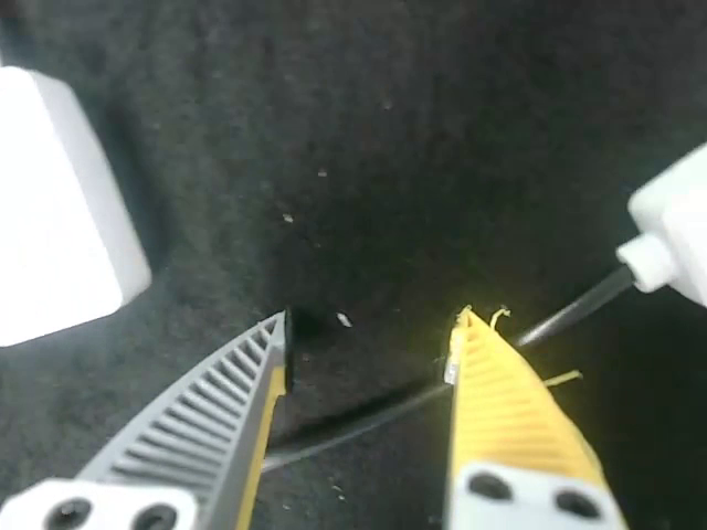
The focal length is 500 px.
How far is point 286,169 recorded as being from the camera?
0.395 feet

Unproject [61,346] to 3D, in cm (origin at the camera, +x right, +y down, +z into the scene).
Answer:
(-7.1, 2.3, 12.9)

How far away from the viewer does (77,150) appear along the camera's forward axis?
10.9cm

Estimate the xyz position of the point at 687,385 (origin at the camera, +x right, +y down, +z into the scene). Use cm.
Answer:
(9.0, 3.3, 13.1)

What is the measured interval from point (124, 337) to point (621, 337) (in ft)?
0.41

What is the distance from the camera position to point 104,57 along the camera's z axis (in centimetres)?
11.5

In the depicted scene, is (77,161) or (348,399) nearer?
(77,161)

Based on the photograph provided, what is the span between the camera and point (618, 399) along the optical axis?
0.13m

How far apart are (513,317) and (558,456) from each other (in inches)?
1.97

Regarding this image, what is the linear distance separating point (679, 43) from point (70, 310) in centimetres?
14.9

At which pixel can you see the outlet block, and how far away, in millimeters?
(55, 221), 105 millimeters

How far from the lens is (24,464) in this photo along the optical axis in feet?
0.45

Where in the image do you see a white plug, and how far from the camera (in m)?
(675, 233), 0.103 m

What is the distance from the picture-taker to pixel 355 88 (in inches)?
4.59

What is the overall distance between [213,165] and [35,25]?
5.0cm

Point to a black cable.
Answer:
(354,420)

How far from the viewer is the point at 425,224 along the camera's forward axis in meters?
0.12

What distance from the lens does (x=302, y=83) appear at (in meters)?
0.12
